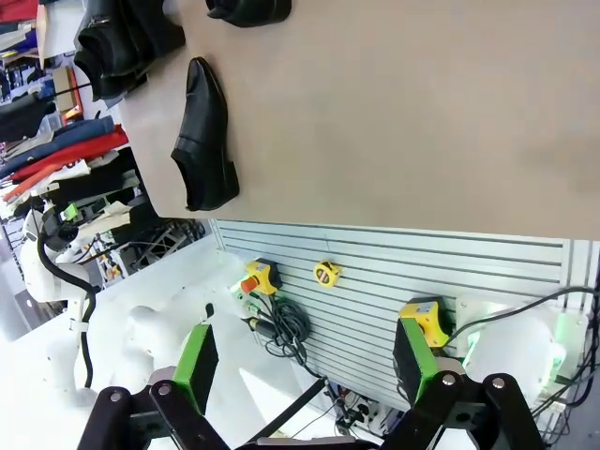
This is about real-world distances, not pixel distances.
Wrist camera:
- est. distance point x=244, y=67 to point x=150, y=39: 21 centimeters
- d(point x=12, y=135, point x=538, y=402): 223 centimeters
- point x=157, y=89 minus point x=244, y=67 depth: 22 centimeters
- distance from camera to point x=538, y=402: 40 centimeters
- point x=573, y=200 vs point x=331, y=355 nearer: point x=573, y=200
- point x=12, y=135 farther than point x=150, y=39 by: 77 centimeters
